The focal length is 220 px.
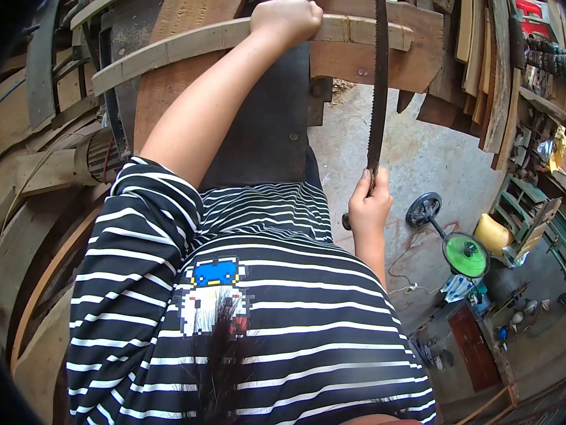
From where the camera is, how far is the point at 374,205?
0.312m

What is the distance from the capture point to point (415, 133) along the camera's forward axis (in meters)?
1.235

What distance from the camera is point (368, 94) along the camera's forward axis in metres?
1.053

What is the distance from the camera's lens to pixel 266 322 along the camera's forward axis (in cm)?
13.7

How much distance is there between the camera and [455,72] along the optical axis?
269 millimetres

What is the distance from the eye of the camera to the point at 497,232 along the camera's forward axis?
159.1 centimetres

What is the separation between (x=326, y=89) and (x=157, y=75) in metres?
0.345

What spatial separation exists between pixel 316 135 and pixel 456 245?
125.2 centimetres

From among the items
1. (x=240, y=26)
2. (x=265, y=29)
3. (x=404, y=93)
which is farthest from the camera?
(x=404, y=93)

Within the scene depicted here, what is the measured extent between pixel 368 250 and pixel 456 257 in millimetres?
1511

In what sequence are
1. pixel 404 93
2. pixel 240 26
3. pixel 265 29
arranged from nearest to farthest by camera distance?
pixel 265 29 < pixel 240 26 < pixel 404 93

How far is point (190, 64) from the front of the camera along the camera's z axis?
0.908ft

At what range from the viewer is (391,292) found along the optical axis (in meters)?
2.762

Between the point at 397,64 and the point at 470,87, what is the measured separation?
169mm

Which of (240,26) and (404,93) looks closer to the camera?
(240,26)

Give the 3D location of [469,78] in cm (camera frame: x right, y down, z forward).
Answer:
(35.6, -26.7, 24.2)

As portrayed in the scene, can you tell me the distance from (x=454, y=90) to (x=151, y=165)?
21.30 inches

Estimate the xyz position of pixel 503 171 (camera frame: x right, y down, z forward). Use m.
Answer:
(2.473, -0.472, 1.457)

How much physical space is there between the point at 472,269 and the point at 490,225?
4.042ft

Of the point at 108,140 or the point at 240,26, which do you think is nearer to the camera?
the point at 240,26

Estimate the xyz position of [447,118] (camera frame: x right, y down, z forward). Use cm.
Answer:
(37.1, -21.9, 35.6)

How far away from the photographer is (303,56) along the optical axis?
316mm

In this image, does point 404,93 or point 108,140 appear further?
point 108,140
